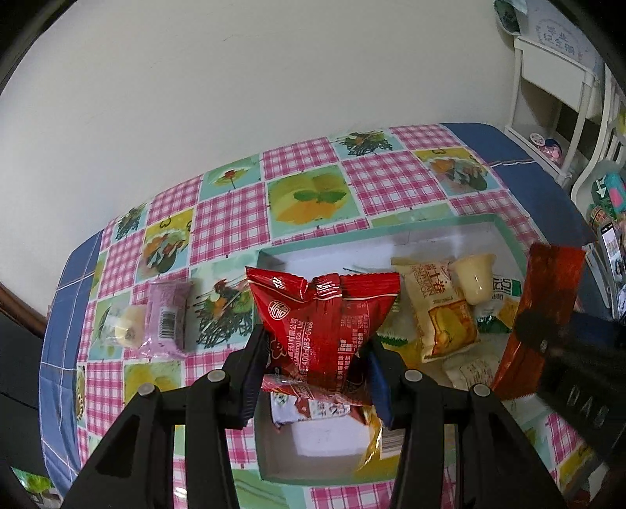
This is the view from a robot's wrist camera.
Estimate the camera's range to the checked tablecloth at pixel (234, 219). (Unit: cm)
32.8 centimeters
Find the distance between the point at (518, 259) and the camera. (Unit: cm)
19.6 centimeters
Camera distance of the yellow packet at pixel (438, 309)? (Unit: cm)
17.6 centimeters
